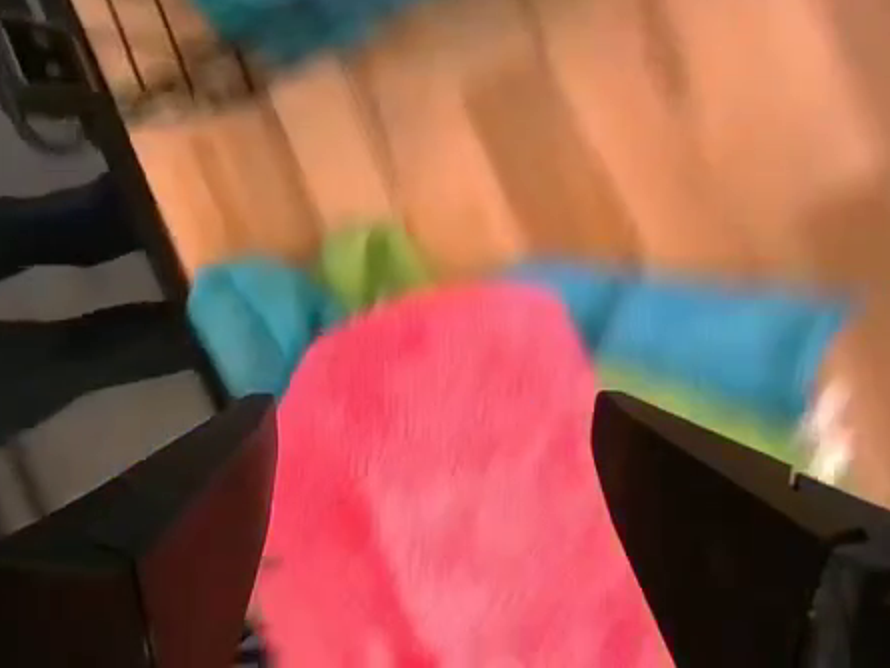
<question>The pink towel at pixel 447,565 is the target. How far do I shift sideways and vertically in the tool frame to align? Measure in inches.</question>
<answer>Right: 0.5 in, then down: 4.7 in</answer>
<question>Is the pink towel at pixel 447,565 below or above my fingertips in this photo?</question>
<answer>Below</answer>
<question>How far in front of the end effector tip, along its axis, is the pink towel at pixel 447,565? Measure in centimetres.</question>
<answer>9.8 cm</answer>
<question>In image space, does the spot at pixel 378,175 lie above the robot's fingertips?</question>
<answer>Yes</answer>
